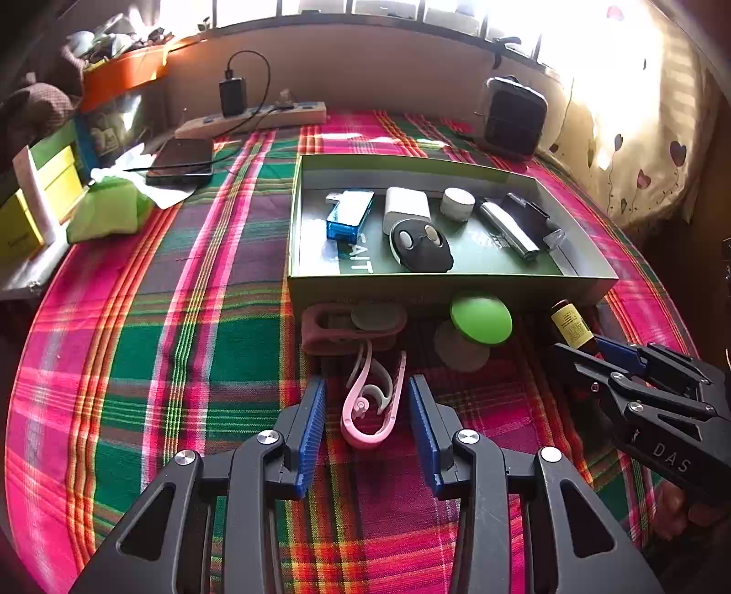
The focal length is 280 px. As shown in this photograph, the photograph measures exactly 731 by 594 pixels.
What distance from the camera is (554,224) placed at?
205 millimetres

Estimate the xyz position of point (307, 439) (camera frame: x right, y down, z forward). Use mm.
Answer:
(-18, 40, 79)

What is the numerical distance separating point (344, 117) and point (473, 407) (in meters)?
0.48

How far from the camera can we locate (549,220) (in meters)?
0.21

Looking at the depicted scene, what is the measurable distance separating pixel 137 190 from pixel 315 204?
15.7 cm

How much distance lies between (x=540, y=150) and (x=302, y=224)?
542 mm

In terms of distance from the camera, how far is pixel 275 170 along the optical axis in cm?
25.2

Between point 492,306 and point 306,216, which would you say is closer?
point 492,306

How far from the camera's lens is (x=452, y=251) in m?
0.19

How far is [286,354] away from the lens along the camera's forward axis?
0.450ft

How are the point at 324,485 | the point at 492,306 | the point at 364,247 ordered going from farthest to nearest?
1. the point at 364,247
2. the point at 492,306
3. the point at 324,485

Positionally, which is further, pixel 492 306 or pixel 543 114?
pixel 543 114

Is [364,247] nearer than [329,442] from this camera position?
No

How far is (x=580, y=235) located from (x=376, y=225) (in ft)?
0.61

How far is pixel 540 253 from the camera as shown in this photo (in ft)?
0.69

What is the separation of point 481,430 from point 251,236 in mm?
191

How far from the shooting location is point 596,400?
130mm

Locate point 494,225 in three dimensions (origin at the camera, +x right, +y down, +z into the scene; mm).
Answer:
(114, -74, 220)

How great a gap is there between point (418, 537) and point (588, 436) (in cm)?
11.6

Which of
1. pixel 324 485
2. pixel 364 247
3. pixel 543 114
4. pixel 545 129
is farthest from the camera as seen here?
pixel 545 129

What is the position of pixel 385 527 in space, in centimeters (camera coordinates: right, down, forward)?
(0.9, 9.0, 9.1)

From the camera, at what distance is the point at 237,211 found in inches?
8.13

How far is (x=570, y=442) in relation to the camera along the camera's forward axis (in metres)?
0.11
